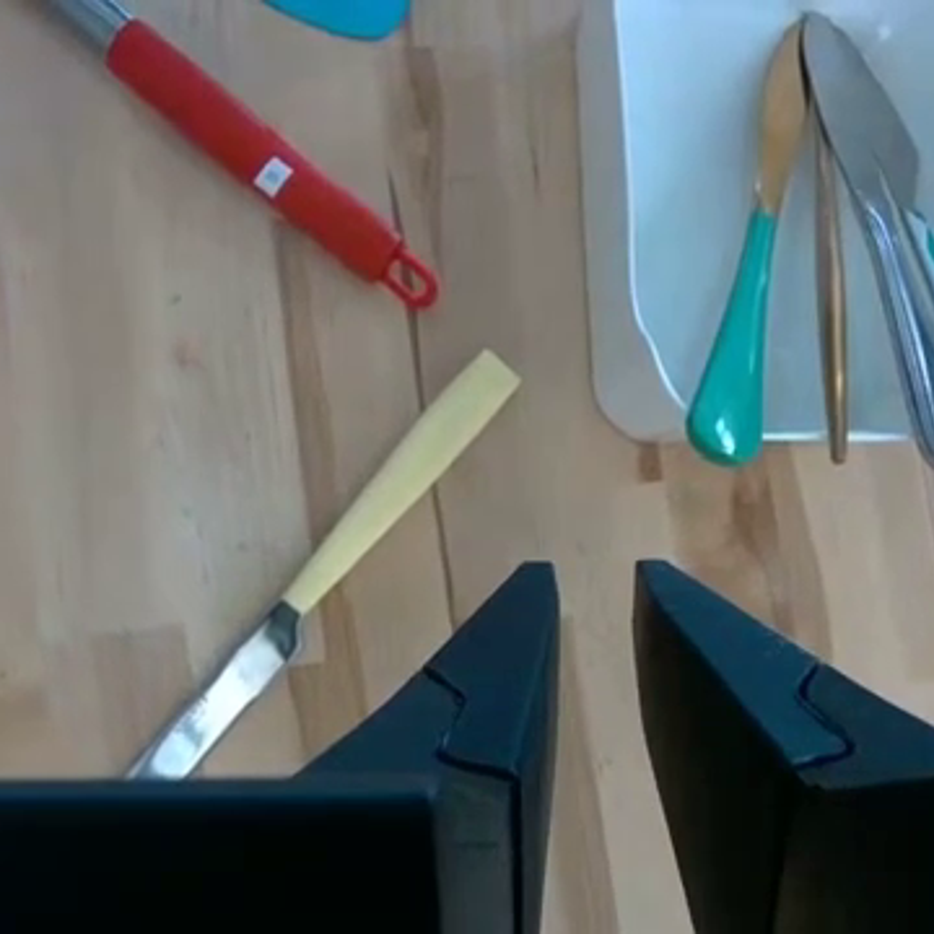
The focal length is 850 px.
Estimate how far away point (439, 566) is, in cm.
29.7
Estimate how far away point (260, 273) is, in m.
0.293
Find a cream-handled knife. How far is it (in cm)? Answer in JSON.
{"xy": [341, 561], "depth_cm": 28.3}
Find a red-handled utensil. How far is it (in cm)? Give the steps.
Location: (265, 156)
Endpoints: (223, 168), (263, 120)
Span in the image = √((263 − 223)² + (168 − 120)²) = 62 px
True span ≈ 2.1 cm
Depth = focal length × true span ÷ span in the image = 850 × 2.1 ÷ 62 = 28.8 cm
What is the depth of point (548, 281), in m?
0.317
